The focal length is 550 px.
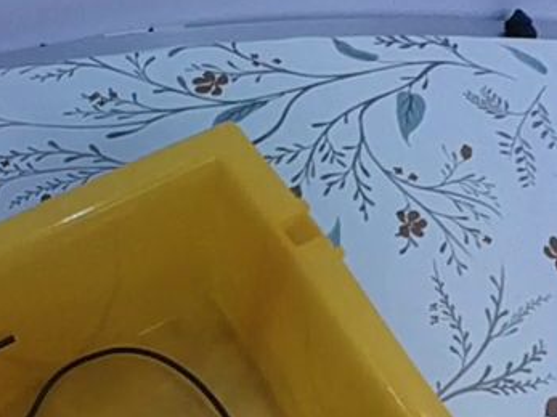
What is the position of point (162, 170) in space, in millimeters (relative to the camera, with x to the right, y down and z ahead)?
(-26, -9, 122)

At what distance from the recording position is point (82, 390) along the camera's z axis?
16.1 cm

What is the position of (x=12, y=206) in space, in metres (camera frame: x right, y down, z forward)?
(-0.106, -0.002, 0.200)

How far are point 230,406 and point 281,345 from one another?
0.127 ft

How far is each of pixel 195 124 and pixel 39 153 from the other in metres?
0.068

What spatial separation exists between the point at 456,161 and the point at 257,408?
0.141 m

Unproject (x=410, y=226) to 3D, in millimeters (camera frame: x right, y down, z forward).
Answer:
(53, 7, 215)

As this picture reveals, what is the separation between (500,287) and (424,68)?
0.122m

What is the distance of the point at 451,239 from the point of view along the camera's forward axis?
0.214 meters

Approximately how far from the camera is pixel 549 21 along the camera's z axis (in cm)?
33.4

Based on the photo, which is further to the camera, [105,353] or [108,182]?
[105,353]

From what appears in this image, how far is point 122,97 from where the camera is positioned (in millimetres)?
236

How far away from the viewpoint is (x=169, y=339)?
173 millimetres

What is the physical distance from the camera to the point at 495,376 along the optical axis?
0.605ft

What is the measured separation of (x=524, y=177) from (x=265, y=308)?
15.7cm

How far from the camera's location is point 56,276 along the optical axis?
0.393 ft

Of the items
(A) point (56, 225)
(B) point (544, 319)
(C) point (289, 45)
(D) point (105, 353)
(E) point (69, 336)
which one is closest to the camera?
(A) point (56, 225)

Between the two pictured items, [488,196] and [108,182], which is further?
[488,196]

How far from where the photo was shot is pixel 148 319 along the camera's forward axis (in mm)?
163

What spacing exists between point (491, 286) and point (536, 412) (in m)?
0.053

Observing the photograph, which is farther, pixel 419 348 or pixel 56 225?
pixel 419 348

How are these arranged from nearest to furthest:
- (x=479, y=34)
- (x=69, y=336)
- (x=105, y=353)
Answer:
(x=69, y=336)
(x=105, y=353)
(x=479, y=34)

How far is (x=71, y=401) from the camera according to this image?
159mm
